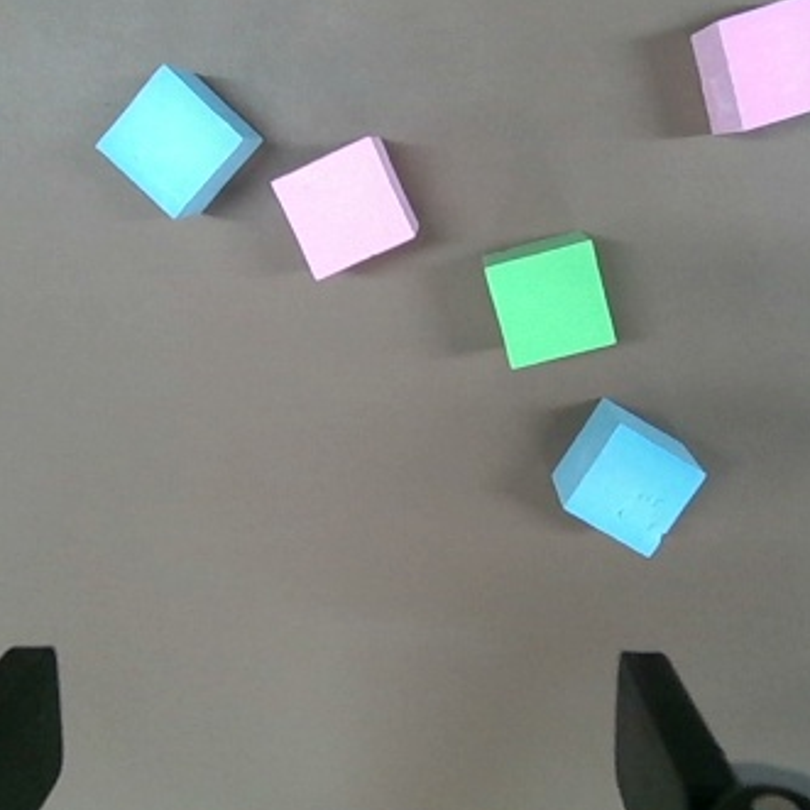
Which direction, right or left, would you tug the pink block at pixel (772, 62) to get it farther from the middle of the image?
right
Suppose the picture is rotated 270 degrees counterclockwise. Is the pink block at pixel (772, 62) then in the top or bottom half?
bottom
